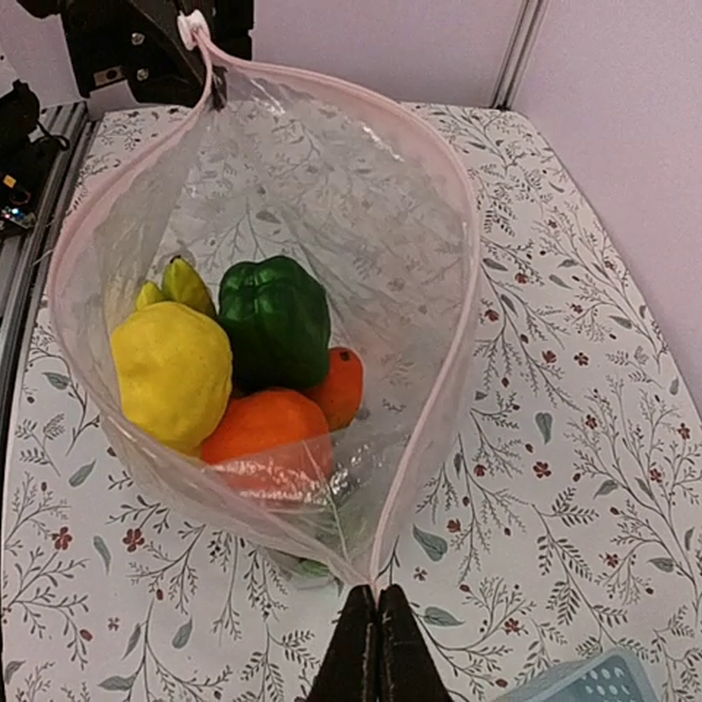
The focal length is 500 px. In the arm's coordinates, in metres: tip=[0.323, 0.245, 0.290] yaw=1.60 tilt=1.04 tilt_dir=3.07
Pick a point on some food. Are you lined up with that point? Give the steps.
Food: pixel (173, 361)
Where the gripper would land if it went straight down: (311, 630)
Error right in the image ≈ -0.074 m
Error up in the image ≈ 0.103 m
Image right, in the arm's axes = (cos(yaw), sin(yaw)) = (cos(1.60), sin(1.60)) = (-0.029, 1.000)
Image up, in the arm's axes = (-sin(yaw), cos(yaw)) = (-1.000, -0.029)
Move = error right × image right + error up × image up = -0.074 × (-0.029, 1.000) + 0.103 × (-1.000, -0.029) = (-0.101, -0.077) m
New position = tip + move = (0.323, 0.245) + (-0.101, -0.077) = (0.222, 0.168) m
Distance to move = √((-0.101)² + (-0.077)²) = 0.127 m
Lined up (within 0.02 m)? 0.127 ≥ 0.02, so no
